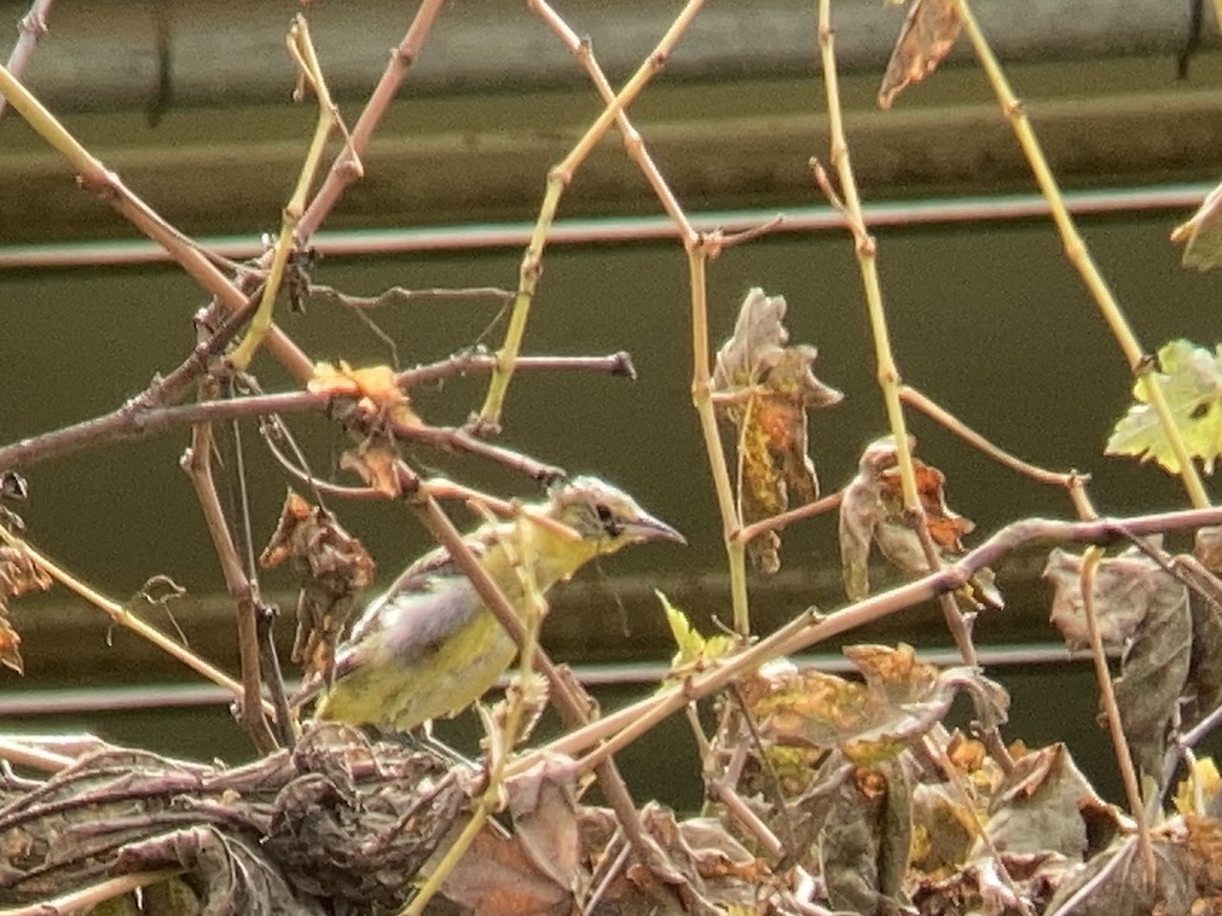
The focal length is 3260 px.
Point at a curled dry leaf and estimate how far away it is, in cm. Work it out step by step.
Position in the image: (771, 415)
Opposite edges: (763, 290), (777, 568)
Apparent size = √((777 − 763)² + (568 − 290)²) = 278 px
True size ≈ 8.2 cm
Distance from the camera = focal length × true size / apparent size = 3260 × 8.2 / 278 = 96.2 cm
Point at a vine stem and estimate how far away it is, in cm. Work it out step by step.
Position in the image: (299, 193)
Opposite edges: (245, 367), (303, 19)
Apparent size = √((303 − 245)² + (367 − 19)²) = 353 px
True size ≈ 9.1 cm
Distance from the camera = focal length × true size / apparent size = 3260 × 9.1 / 353 = 84.0 cm
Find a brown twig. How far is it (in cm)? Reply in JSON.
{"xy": [230, 407], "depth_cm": 80.8}
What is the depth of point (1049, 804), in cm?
94.8
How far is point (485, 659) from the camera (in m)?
1.314
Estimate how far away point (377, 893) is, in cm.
88.6
